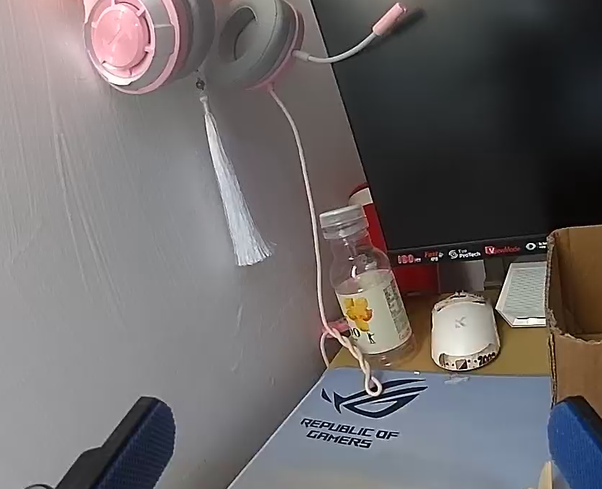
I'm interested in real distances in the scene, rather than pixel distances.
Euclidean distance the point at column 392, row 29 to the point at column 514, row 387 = 11.5 inches
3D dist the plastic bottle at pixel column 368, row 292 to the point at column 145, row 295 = 7.3 inches
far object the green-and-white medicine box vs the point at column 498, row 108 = can't see any green-and-white medicine box
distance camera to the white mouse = 14.3 inches
